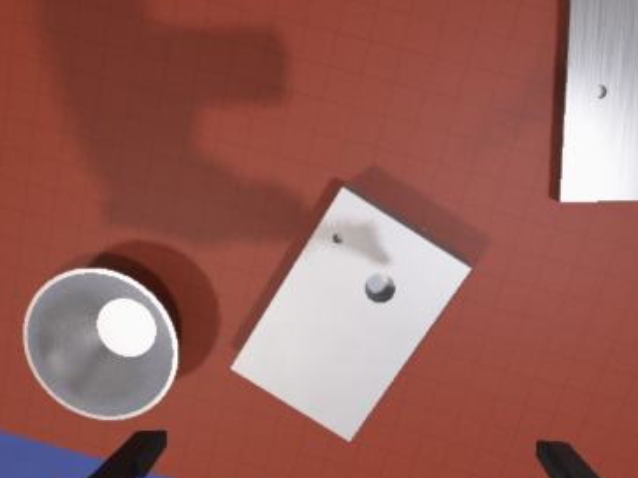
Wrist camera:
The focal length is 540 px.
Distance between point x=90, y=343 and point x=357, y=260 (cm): 18
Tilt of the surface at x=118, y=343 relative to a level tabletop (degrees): 2
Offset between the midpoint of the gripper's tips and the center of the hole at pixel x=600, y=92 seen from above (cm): 15
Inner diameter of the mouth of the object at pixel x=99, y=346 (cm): 9
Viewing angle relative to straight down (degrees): 13
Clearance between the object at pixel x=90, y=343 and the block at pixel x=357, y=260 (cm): 3
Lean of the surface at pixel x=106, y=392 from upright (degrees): 38
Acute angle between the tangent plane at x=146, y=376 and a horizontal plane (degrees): 46
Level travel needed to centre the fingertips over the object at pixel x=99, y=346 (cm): 16
